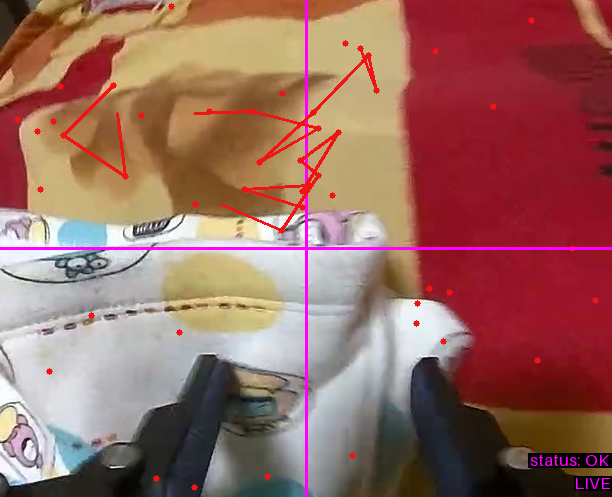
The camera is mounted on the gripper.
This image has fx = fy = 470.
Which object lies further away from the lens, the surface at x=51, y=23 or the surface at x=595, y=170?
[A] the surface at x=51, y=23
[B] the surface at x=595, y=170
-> A
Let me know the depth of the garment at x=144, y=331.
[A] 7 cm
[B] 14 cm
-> B
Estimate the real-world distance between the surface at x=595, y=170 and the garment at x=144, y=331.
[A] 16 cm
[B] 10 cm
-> A
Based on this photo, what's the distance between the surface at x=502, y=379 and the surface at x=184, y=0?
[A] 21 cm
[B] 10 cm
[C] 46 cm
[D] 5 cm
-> C
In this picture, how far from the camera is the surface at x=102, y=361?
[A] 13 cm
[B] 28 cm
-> A
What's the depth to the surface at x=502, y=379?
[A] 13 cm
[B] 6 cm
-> A
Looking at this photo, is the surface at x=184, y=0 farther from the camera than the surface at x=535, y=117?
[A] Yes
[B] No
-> A
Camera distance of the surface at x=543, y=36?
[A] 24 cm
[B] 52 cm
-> A
